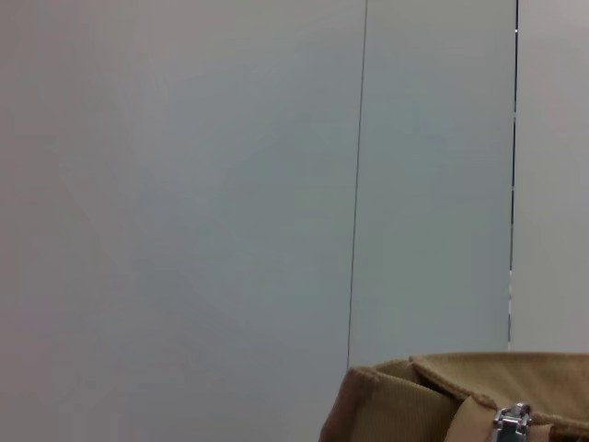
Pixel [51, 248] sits 394 mm from the camera.
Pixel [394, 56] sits 682 mm from the camera.
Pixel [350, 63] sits 621 mm from the camera.
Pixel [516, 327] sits 892 mm from the camera.
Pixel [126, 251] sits 431 mm from the camera.
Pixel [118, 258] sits 427 mm from the camera.
